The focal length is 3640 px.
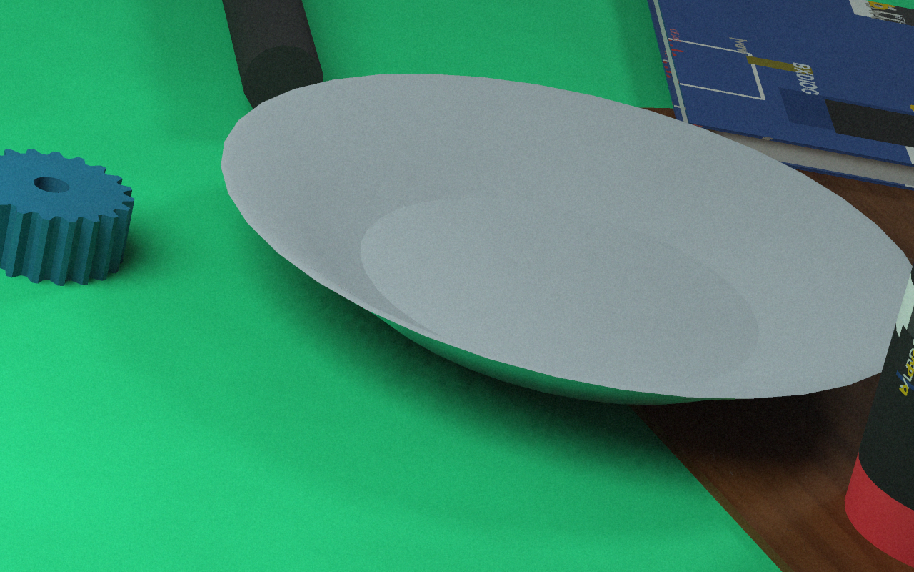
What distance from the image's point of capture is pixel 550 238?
1073 mm

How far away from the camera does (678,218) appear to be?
1097 mm

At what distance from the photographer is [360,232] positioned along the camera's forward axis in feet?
3.43

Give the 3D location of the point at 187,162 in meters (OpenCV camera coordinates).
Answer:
(-0.080, -0.037, 1.084)

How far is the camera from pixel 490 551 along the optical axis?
90.6 cm

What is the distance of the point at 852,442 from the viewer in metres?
1.00

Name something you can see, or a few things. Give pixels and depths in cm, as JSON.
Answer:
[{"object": "plate", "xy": [568, 239], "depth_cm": 107.5}]

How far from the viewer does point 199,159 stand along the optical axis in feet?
3.57

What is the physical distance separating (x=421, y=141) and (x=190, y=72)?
0.09 m

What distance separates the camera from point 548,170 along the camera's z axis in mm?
1105

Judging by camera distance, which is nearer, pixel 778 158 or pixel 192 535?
pixel 192 535

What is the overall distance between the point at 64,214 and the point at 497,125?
6.87 inches

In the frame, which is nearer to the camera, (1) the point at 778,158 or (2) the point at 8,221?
(2) the point at 8,221

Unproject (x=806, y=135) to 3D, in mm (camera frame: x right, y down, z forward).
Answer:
(113, -49, 1180)

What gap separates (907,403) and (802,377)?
0.07m

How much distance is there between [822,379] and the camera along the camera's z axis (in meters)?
0.98

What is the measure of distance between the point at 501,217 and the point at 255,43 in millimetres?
103

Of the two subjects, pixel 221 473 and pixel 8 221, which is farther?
pixel 8 221
